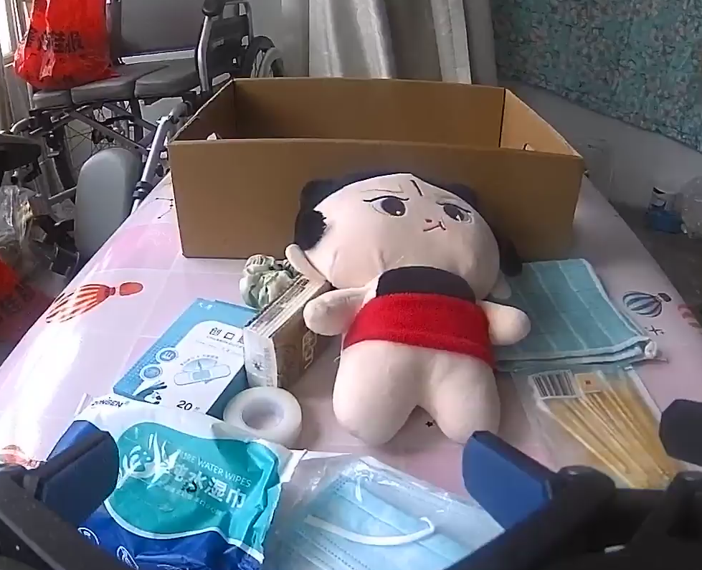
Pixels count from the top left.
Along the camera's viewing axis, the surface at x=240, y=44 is 162.7 cm out.
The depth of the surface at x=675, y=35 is 151.6 cm.
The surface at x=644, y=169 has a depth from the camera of 184.8 cm.
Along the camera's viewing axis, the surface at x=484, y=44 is 116.1 cm out.
